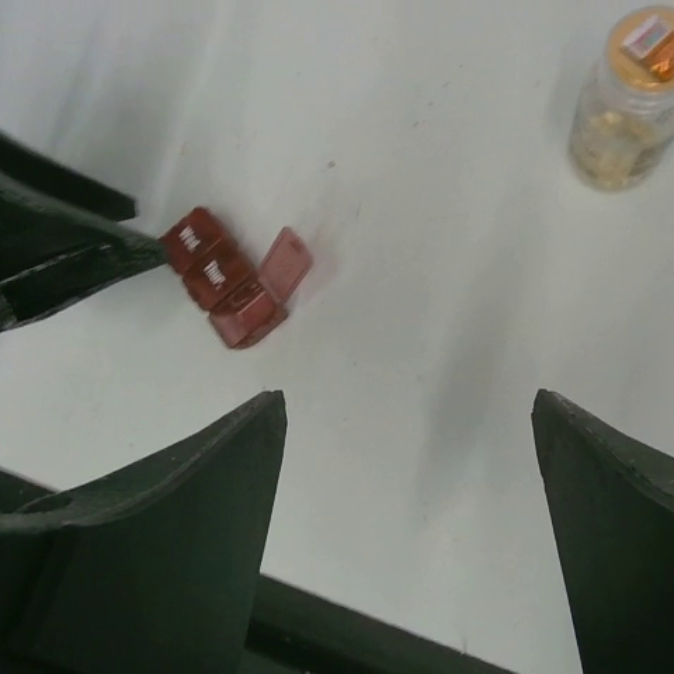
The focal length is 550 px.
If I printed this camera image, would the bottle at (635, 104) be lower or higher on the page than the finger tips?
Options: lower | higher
higher
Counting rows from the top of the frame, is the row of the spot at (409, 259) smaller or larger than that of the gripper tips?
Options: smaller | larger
smaller
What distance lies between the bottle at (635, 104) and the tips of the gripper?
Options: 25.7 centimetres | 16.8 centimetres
16.8 centimetres
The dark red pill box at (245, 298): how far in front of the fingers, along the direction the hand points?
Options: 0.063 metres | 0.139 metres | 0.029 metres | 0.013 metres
0.139 metres
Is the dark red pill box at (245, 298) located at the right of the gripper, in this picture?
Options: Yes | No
No
